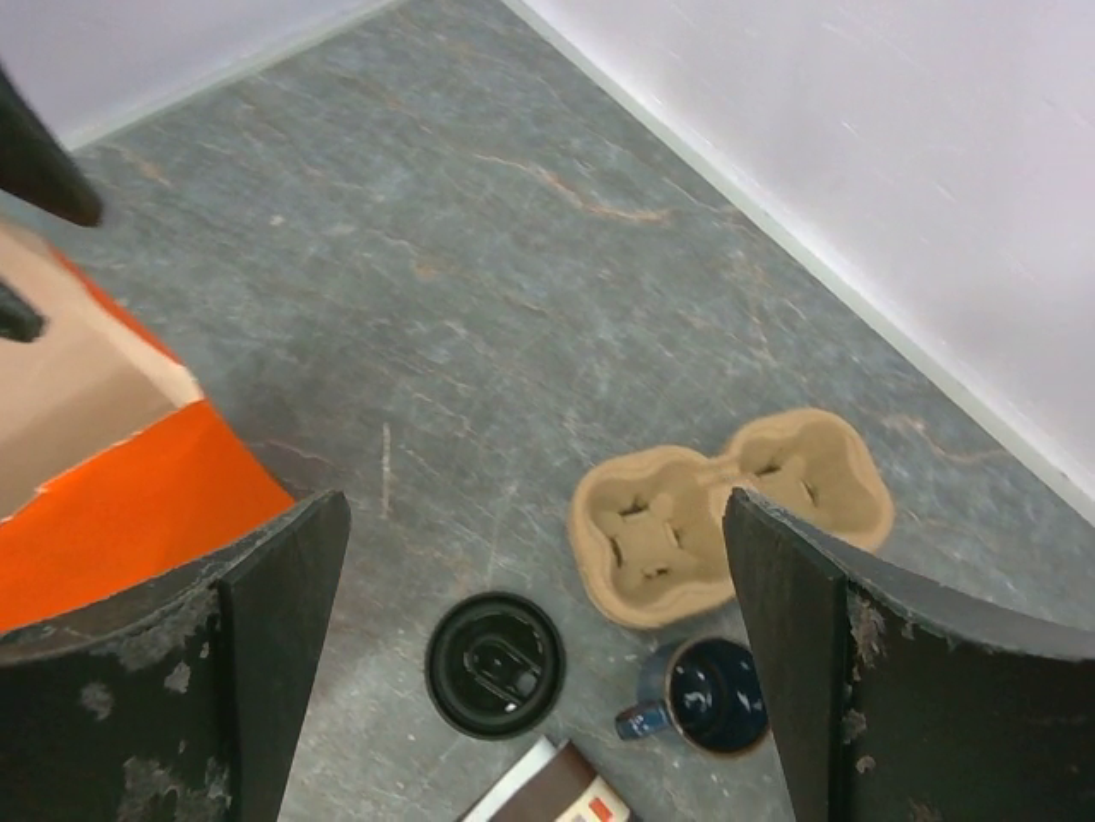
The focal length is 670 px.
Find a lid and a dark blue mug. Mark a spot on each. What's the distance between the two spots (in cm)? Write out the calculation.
Lid: pixel (497, 660), depth ≈ 41.6 cm
Dark blue mug: pixel (697, 684), depth ≈ 39.1 cm
Difference across the image ≈ 11.9 cm
Depth difference = 41.6 − 39.1 = 2.5 cm
Distance = √(difference across the image² + depth difference²) = √(11.9² + 2.5²) = 12.2 cm
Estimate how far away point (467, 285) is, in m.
0.538
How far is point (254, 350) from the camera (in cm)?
49.3
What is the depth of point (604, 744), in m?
0.419
